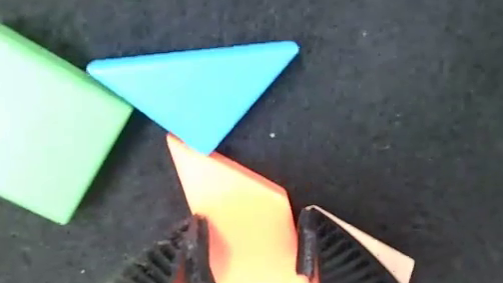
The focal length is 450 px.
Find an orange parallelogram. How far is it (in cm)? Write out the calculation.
Position in the image: (245, 226)
Edge pixels: (208, 248), (293, 219)
Apparent size = sqrt((293 - 208)^2 + (248 - 219)^2) = 90 px
True size ≈ 2.4 cm
Distance from the camera = focal length * true size / apparent size = 450 * 2.4 / 90 = 12.0 cm
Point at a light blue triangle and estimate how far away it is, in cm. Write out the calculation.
Position in the image: (201, 85)
Edge pixels: (192, 50), (203, 153)
Apparent size = sqrt((203 - 192)^2 + (153 - 50)^2) = 104 px
True size ≈ 2.4 cm
Distance from the camera = focal length * true size / apparent size = 450 * 2.4 / 104 = 10.4 cm
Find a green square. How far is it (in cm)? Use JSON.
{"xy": [25, 120], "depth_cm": 10.3}
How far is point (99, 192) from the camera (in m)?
0.119
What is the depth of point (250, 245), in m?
0.122
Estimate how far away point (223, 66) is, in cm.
10.3
